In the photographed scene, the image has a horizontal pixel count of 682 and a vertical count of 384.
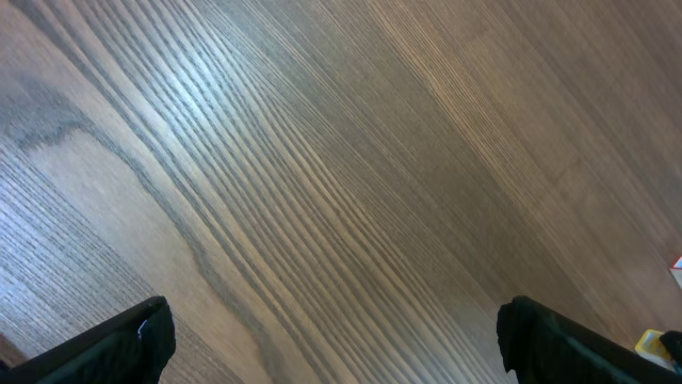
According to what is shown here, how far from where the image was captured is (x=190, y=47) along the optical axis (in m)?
0.256

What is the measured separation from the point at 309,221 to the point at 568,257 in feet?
0.864

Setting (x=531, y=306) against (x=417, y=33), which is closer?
(x=531, y=306)

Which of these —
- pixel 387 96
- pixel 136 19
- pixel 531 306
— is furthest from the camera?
pixel 387 96

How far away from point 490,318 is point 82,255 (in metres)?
0.319

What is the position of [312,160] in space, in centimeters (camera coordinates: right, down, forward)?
(-2.3, -2.6, 27.4)

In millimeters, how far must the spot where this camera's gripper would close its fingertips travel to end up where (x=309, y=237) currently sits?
173

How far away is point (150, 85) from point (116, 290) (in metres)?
0.142

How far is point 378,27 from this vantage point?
1.005ft

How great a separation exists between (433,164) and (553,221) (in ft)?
0.469

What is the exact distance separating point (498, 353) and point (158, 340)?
0.992 ft

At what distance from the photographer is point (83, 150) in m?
0.228

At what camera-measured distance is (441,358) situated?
11.31 inches

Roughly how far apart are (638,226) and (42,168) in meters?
0.543

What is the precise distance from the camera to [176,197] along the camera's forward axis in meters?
0.242

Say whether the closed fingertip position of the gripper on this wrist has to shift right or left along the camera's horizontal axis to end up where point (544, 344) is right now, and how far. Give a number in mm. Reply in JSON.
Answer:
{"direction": "right", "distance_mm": 47}

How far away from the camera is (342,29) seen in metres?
0.295

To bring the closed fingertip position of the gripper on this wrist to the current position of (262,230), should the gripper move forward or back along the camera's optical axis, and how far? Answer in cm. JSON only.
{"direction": "forward", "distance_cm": 16.1}

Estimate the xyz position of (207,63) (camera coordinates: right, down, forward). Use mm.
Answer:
(-101, -97, 258)

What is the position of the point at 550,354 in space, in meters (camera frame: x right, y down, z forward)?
(0.047, 0.036, 0.077)

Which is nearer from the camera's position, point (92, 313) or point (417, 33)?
point (92, 313)

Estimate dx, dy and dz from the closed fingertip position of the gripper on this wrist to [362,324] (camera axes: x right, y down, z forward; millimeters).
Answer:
(17, 69, 175)

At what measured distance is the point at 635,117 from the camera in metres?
0.393

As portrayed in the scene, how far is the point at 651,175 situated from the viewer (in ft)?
1.279

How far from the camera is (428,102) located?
0.312 metres

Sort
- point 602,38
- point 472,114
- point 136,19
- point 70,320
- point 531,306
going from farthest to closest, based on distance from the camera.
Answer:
point 602,38 > point 472,114 > point 136,19 > point 70,320 > point 531,306

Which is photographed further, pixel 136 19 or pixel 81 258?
pixel 136 19
